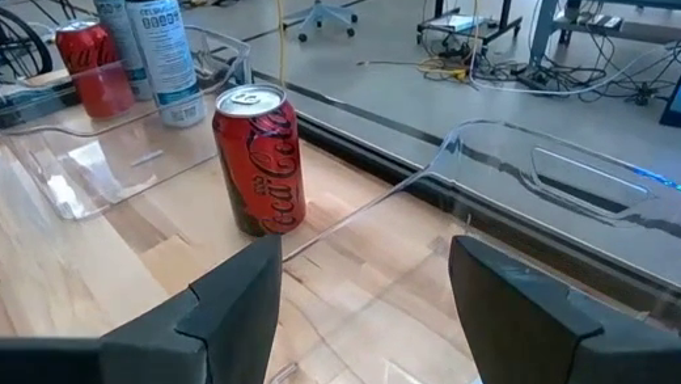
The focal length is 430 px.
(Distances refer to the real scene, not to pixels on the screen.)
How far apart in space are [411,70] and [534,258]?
2637 mm

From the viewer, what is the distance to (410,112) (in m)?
2.368

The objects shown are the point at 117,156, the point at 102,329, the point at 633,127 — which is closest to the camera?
the point at 102,329

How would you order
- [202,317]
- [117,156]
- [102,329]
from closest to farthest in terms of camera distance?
1. [202,317]
2. [102,329]
3. [117,156]

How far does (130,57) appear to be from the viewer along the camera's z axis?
53.9cm

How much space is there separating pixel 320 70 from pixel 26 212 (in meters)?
2.642

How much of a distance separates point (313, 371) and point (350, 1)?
4.414 metres

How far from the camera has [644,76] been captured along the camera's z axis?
7.982ft

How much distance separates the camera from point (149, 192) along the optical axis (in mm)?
437

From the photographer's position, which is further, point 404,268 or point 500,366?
point 404,268

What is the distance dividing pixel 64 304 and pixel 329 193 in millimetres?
243

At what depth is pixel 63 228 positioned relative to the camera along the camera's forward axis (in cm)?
39.7

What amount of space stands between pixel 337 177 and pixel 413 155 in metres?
1.607

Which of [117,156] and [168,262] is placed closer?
[168,262]

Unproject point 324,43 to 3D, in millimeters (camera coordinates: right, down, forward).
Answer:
(-133, -1169, 3328)

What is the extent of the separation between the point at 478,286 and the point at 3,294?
394mm

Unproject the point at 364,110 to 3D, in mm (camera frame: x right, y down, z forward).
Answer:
(134, -461, 2410)

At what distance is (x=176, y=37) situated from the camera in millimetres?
476

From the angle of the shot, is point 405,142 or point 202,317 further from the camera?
point 405,142

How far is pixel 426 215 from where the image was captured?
393mm

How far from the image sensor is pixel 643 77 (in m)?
2.428

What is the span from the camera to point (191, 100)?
452 millimetres

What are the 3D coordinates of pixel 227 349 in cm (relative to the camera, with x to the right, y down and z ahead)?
(-1.8, 2.5, 6.7)
